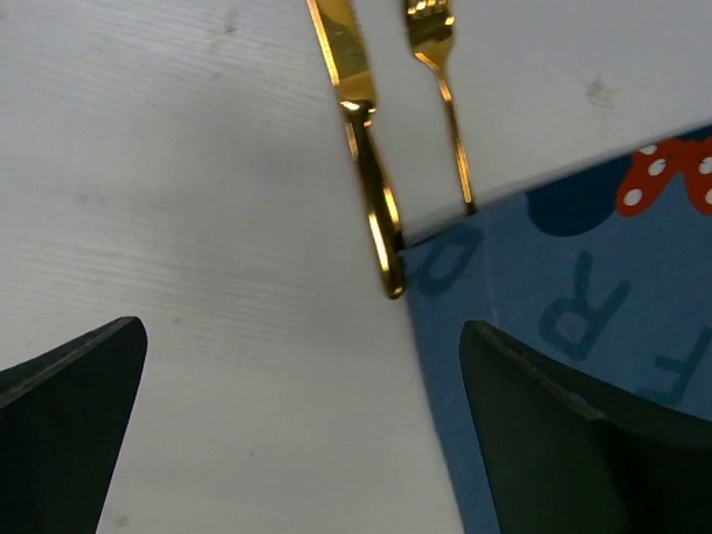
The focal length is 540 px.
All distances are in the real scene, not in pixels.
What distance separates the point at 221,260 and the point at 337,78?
0.105m

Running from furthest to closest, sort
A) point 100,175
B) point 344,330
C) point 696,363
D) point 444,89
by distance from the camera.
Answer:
1. point 696,363
2. point 344,330
3. point 444,89
4. point 100,175

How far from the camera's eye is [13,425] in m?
0.082

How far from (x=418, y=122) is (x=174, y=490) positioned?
24.3cm

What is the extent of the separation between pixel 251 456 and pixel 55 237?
0.159 m

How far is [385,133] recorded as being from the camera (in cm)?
26.7

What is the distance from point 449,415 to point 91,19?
0.278 metres

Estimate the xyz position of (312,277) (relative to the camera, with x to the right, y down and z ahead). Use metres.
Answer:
(-0.023, 0.005, 0.280)

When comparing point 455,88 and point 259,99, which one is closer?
point 259,99

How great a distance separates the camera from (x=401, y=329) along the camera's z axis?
0.985 ft

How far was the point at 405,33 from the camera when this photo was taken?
0.839 feet

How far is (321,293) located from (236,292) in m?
0.044

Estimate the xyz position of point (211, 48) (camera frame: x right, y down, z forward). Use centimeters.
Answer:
(-6.5, -9.9, 23.8)

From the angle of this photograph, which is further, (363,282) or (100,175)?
(363,282)

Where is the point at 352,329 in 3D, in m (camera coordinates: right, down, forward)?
(-0.002, 0.034, 0.293)

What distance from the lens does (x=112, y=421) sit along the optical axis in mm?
124

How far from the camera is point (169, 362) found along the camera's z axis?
0.903 ft

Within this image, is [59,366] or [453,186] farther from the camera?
[453,186]

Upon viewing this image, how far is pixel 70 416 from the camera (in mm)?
102

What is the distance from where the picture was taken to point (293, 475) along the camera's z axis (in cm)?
31.2

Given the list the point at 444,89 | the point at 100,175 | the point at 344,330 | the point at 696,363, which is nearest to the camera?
the point at 100,175

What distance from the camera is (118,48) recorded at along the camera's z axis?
9.00 inches

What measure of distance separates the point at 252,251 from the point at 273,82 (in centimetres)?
8.2
